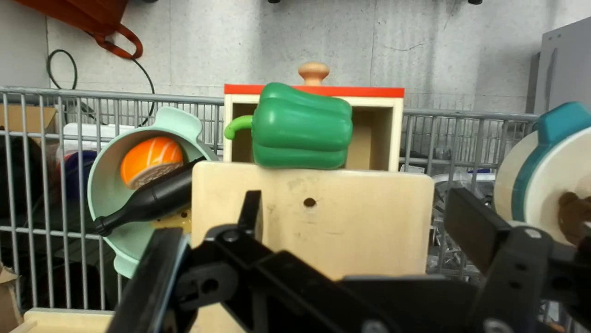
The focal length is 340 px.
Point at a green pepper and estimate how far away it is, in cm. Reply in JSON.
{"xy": [300, 124], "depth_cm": 18.2}
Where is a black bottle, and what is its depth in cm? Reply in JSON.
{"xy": [160, 198], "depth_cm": 27.8}
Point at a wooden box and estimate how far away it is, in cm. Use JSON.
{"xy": [376, 102], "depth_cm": 20.7}
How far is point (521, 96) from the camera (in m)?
0.938
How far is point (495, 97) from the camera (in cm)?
94.5
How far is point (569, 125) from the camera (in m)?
0.237
